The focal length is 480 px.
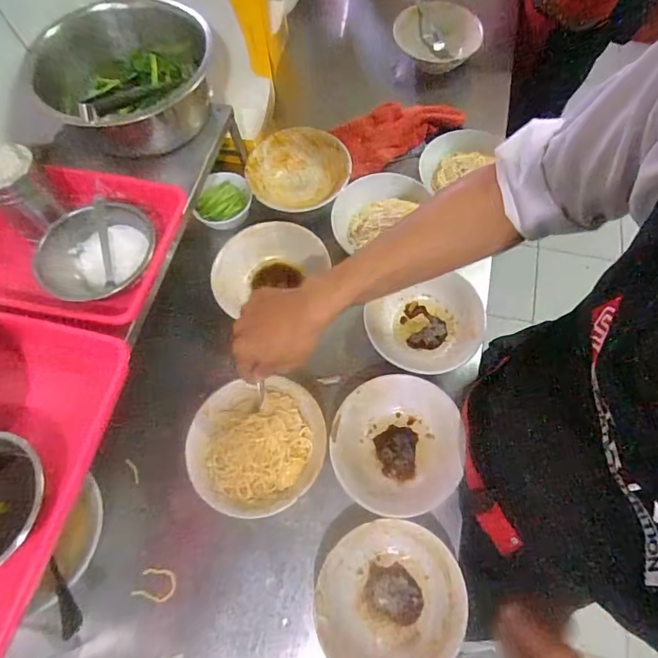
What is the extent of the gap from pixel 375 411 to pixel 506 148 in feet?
1.139

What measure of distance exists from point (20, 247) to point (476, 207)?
48.8 centimetres

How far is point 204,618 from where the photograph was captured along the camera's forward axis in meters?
0.563

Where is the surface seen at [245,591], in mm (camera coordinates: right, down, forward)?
(-91, 295, 569)

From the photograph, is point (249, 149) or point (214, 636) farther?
point (249, 149)

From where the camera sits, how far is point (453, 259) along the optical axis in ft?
1.551

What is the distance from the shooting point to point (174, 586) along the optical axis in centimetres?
57.6

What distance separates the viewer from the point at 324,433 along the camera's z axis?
0.568 meters

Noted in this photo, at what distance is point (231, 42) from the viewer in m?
0.728

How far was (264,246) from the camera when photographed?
690 millimetres

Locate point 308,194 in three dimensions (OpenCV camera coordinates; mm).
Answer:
(-31, -212, 748)

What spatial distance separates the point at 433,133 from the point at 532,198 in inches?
17.20

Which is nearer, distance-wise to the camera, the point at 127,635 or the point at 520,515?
the point at 520,515

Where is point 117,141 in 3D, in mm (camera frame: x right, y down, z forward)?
(-253, -228, 596)

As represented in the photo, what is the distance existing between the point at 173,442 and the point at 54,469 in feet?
0.553

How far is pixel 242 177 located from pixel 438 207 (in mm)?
379

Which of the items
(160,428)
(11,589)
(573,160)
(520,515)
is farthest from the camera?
(160,428)

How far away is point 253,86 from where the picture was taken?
0.806 metres

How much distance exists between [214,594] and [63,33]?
2.182 ft

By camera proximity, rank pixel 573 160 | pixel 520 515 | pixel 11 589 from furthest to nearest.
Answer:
pixel 11 589 > pixel 520 515 > pixel 573 160

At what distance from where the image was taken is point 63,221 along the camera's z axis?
0.527 metres

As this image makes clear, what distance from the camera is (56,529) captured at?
1.561ft
